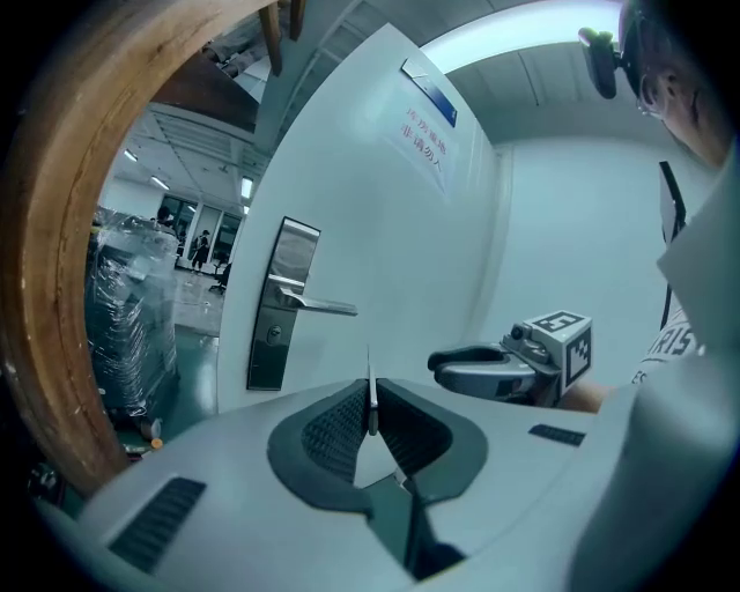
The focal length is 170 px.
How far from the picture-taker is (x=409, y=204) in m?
0.424

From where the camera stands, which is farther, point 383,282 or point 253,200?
point 383,282

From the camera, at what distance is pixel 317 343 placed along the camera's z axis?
0.359 meters

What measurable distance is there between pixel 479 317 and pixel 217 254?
5501 millimetres

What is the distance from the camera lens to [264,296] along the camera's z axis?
0.896ft

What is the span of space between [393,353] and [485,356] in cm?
32.8

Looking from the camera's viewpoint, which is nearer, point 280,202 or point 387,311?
point 280,202

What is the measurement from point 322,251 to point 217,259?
17.135 feet

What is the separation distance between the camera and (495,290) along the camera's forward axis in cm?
72.3

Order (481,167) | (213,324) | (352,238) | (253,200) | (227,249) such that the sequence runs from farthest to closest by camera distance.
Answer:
1. (227,249)
2. (213,324)
3. (481,167)
4. (352,238)
5. (253,200)

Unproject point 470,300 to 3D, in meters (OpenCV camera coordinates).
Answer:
(0.453, 0.019, 0.732)

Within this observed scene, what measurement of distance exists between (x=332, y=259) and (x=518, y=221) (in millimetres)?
915

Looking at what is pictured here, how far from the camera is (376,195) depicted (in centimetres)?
36.5

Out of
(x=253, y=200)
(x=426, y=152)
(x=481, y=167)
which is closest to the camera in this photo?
(x=253, y=200)

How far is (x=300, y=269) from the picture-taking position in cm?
30.0

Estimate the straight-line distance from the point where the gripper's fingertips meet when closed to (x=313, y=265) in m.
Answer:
0.268

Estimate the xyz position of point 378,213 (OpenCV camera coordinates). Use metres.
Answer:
(0.019, -0.189, 0.378)

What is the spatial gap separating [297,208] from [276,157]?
0.103 meters

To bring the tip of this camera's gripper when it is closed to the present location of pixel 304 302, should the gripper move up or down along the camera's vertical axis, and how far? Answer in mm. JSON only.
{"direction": "up", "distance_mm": 43}

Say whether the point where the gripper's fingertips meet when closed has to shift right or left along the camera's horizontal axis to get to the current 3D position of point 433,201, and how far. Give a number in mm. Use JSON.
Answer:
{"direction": "right", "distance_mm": 180}

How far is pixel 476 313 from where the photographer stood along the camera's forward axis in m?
0.768

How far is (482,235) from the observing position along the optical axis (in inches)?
27.59

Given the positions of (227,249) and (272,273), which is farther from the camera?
(227,249)

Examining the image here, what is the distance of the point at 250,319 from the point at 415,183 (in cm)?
50.7

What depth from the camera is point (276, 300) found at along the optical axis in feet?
0.939

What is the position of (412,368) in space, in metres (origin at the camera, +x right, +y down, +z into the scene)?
(0.147, 0.256, 0.580)

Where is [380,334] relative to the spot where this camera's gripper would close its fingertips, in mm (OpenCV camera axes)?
(20, 51, 349)
